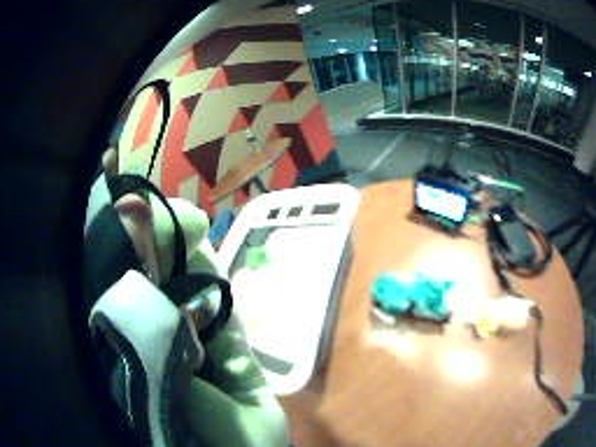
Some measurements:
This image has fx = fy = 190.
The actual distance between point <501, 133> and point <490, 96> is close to 2.34 m.
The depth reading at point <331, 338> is 0.30 m.
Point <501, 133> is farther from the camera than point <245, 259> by 0.74 m.
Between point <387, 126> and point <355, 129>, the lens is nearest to point <387, 126>.
